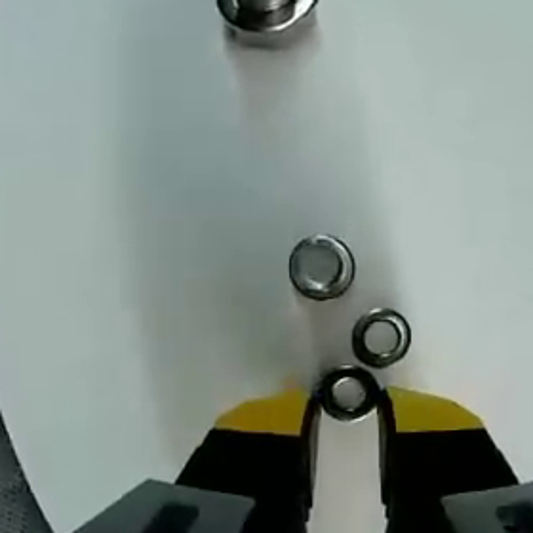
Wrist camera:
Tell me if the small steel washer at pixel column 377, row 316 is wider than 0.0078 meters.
yes
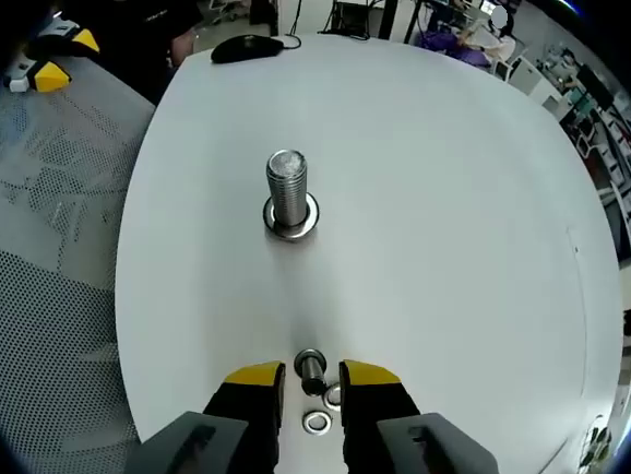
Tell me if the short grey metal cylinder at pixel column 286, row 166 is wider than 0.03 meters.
no
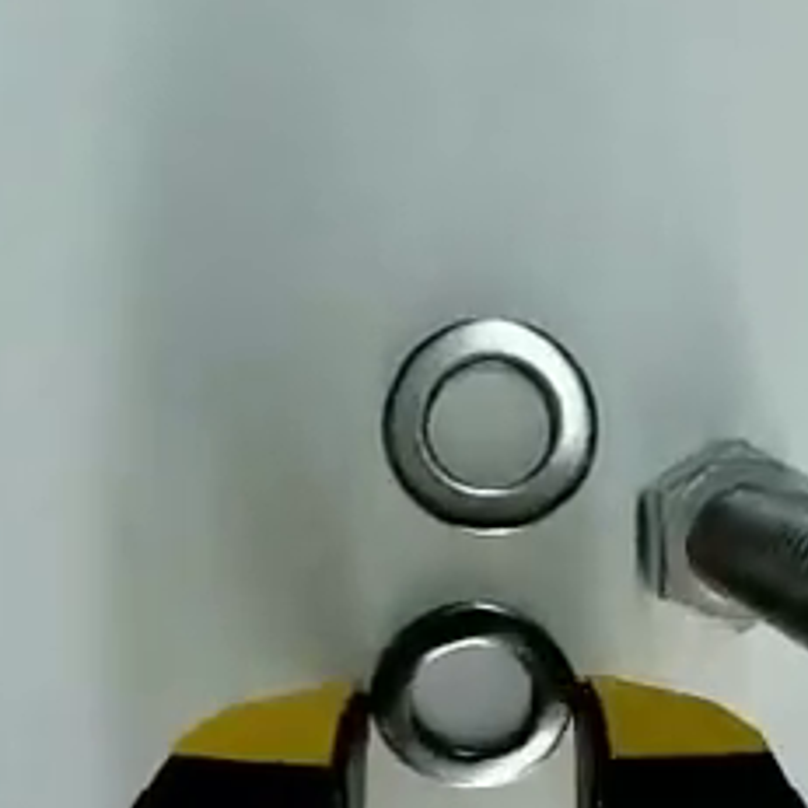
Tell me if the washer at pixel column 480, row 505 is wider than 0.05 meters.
no
